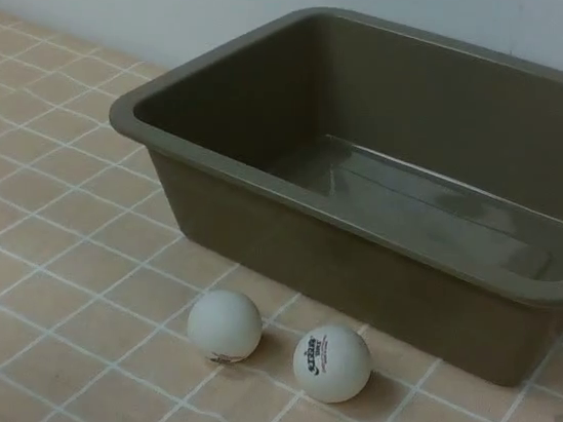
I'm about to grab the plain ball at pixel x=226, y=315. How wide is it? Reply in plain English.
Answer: Around 0.040 m, I'd say.
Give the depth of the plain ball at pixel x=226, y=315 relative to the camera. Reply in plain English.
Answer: Depth: 0.487 m.
